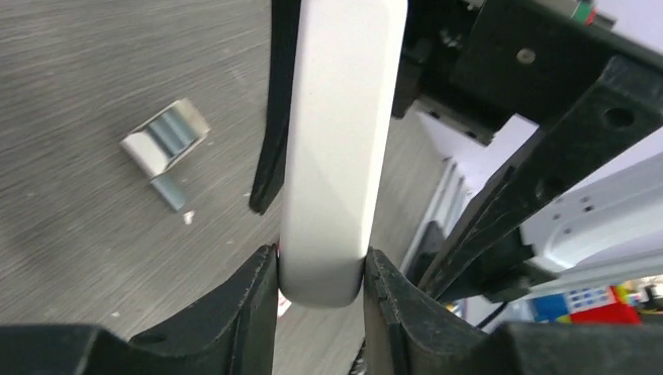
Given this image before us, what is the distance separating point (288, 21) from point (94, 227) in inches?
6.71

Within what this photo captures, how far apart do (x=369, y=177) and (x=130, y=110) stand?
0.751 ft

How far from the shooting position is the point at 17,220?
217mm

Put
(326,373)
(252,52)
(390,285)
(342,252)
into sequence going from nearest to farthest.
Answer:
(390,285) < (342,252) < (326,373) < (252,52)

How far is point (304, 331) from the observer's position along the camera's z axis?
35.2cm

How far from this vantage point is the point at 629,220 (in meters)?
0.384

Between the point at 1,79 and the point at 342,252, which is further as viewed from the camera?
the point at 1,79

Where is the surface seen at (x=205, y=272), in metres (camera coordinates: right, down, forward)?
(-0.086, 0.058, 0.296)

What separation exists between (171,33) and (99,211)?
0.543 ft

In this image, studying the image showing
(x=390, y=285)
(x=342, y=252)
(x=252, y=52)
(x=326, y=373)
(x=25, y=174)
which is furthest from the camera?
(x=252, y=52)

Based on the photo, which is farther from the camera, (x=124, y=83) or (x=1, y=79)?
(x=124, y=83)

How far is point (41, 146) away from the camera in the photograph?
23.9 cm

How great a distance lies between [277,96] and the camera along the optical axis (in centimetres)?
17.6

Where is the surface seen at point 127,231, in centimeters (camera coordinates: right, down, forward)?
(-12.3, 2.7, 26.1)

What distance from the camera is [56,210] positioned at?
233mm

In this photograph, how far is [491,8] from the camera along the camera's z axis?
13.5 centimetres

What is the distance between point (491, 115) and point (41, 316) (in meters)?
0.237

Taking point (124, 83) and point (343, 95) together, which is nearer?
point (343, 95)

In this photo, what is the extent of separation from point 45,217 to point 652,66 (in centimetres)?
26.7

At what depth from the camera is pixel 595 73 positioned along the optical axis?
13.4cm

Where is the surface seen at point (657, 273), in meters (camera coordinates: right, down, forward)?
(0.541, 0.143, 0.720)

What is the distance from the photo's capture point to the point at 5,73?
0.237m

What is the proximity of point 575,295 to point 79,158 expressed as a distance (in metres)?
0.872
